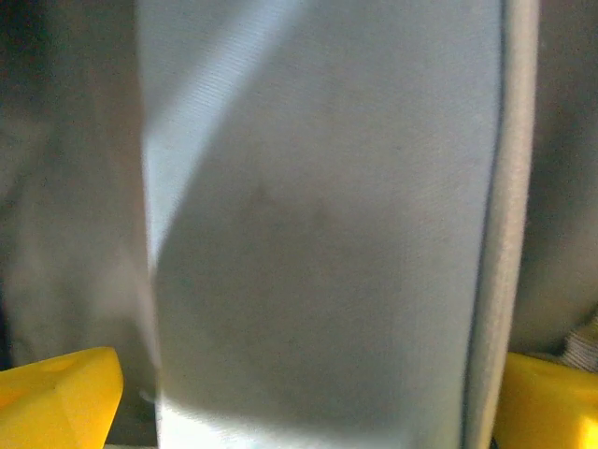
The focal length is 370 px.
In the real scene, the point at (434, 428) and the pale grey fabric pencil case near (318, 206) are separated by 0.055 m, point to point.
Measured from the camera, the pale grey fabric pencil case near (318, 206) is 0.078 m away.
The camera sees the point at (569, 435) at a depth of 0.064 m.
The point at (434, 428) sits 0.080 m from the camera.
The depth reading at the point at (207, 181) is 0.083 m.
